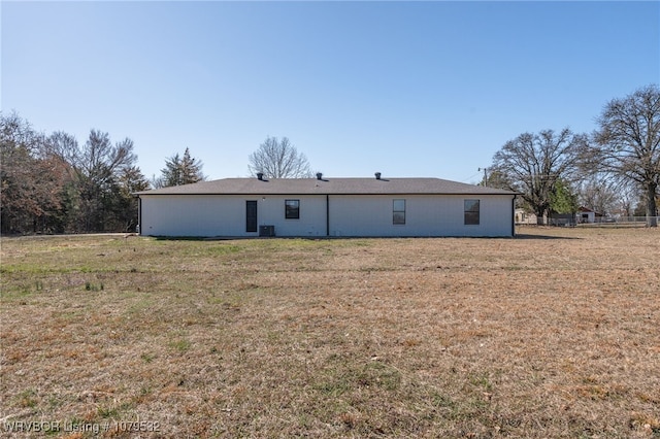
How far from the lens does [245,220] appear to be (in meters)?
18.6

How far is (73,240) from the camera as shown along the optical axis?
1638 cm

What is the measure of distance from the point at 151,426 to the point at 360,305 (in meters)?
3.20

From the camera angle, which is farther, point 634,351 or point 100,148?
point 100,148

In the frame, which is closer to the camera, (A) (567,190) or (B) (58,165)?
(B) (58,165)

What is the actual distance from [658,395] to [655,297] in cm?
369

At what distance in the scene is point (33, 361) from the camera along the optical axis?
3232 mm

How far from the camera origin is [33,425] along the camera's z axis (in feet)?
7.59

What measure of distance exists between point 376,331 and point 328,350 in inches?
29.9

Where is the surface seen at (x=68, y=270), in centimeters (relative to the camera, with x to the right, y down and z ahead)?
(-551, 108, 796)

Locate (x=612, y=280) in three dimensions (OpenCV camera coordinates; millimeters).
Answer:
(5017, 1091, 6715)

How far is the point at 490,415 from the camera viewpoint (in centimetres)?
238

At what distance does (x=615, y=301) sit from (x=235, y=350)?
5123 mm

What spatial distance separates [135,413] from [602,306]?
5455mm

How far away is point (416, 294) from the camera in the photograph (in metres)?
5.78

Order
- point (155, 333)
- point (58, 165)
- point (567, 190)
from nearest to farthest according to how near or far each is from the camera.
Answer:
point (155, 333)
point (58, 165)
point (567, 190)

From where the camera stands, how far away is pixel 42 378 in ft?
9.52

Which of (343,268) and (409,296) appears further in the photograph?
(343,268)

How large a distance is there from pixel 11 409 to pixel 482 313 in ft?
14.9

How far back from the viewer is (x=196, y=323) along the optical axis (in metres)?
4.30

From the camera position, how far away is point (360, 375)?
2.96 metres

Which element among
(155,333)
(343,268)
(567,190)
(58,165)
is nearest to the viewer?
(155,333)

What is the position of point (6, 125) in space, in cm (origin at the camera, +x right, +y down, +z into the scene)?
(-1789, -522, 2089)
